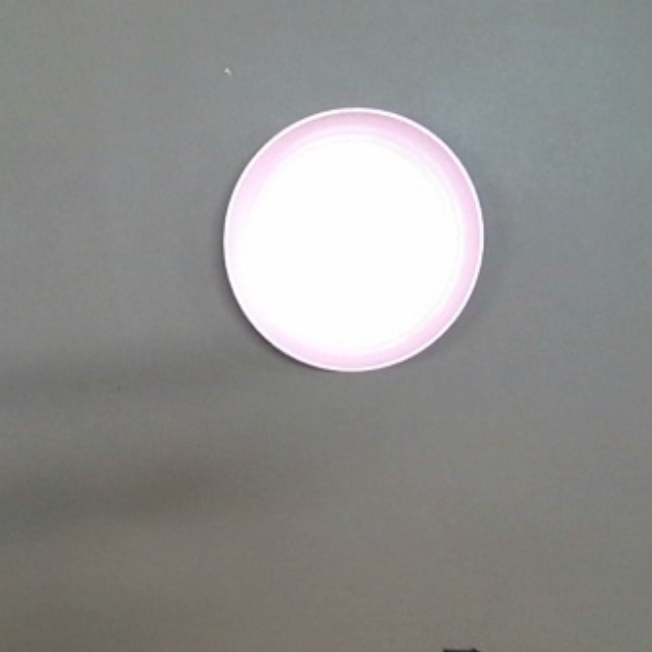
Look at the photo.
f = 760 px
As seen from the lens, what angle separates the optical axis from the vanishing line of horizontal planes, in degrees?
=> 83
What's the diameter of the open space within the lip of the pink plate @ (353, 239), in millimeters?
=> 183
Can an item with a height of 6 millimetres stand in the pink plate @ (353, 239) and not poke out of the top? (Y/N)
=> Y.
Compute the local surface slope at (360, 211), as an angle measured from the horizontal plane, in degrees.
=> 0
